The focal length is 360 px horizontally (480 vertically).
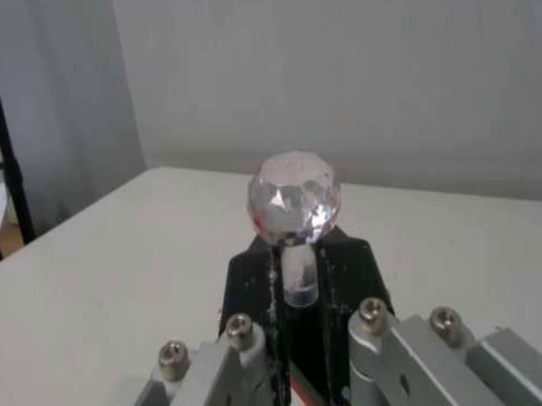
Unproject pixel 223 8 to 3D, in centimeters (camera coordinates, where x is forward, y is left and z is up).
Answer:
(45.2, 6.1, 18.7)

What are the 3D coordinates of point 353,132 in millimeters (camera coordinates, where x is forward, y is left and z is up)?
(407, -95, 61)

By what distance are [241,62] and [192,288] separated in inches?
9.40

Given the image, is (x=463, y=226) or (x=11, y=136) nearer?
(x=463, y=226)

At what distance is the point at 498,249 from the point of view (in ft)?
0.96

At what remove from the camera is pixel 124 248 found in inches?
15.51

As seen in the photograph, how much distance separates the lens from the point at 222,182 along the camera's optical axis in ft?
1.60

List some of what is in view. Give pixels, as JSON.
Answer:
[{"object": "stamp", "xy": [294, 198]}]

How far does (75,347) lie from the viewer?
28.8cm

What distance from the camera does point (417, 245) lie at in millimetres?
319

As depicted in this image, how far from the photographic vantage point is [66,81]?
0.68 m

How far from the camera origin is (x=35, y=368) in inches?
10.93

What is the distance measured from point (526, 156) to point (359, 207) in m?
0.16

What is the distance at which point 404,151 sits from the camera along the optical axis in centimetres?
38.6

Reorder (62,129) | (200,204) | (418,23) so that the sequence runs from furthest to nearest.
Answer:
(62,129) > (200,204) > (418,23)

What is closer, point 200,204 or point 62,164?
point 200,204

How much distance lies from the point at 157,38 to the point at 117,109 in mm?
154

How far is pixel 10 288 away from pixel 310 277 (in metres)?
0.38
